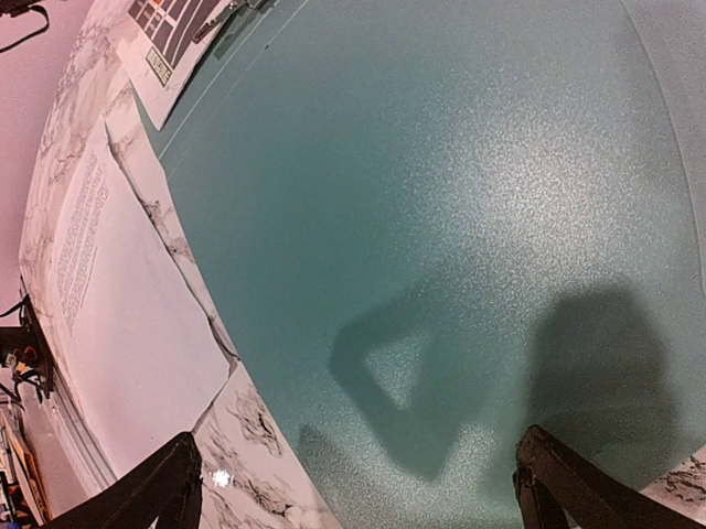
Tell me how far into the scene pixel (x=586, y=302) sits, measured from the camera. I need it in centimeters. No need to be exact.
9 centimeters
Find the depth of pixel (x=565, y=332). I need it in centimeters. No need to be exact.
9 centimeters
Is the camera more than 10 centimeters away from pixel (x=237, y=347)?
yep
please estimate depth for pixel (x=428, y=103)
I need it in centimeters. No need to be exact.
12 centimeters
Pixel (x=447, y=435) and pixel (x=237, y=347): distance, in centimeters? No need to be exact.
10 centimeters
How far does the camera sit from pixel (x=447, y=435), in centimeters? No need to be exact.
11 centimeters
